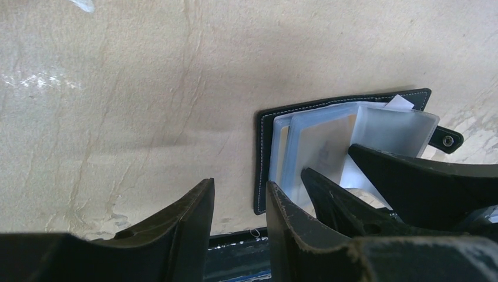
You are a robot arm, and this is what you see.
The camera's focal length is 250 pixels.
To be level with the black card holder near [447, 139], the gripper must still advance 7.1 cm.
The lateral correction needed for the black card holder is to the right.
